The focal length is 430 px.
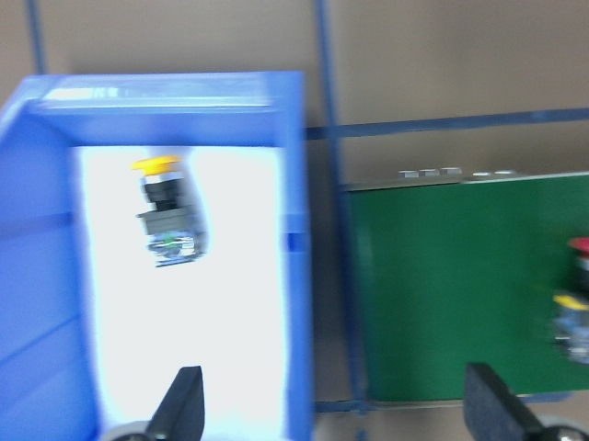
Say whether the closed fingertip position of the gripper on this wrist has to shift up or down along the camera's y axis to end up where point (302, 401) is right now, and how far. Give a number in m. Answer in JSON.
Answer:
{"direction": "down", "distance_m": 0.042}

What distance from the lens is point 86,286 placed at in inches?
13.48

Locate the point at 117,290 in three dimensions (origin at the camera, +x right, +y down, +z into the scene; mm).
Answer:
(-144, 55, 341)

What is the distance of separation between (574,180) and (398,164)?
0.127 m

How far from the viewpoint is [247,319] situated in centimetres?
33.9

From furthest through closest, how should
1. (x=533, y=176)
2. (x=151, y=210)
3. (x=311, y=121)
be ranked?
(x=311, y=121), (x=151, y=210), (x=533, y=176)

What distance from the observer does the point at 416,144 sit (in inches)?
14.01

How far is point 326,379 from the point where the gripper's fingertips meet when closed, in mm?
230

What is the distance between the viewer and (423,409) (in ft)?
1.229

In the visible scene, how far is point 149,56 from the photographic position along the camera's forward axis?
353 millimetres

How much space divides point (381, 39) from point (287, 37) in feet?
0.249

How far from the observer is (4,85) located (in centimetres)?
36.1

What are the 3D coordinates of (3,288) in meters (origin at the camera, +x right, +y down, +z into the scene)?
(-0.187, 0.042, 0.271)

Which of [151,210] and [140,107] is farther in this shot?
[151,210]

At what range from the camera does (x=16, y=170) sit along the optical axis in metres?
0.280

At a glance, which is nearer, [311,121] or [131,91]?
[131,91]

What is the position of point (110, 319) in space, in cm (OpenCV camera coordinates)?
(-15.0, 7.8, 34.4)

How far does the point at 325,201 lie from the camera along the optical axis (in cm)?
35.8

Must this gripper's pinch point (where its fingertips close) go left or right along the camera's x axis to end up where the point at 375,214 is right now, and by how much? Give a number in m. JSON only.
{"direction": "right", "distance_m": 0.040}

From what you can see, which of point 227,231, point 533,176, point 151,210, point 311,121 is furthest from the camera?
point 311,121

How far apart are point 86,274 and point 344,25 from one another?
28.9 cm

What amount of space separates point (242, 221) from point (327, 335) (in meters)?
0.127

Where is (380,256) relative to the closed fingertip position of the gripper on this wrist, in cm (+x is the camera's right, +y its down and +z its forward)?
(4.4, -3.4, 13.0)

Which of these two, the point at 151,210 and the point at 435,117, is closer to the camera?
the point at 151,210

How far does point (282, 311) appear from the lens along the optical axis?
337 mm

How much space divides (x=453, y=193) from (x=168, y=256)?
20.7 centimetres

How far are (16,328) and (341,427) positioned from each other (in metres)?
0.271
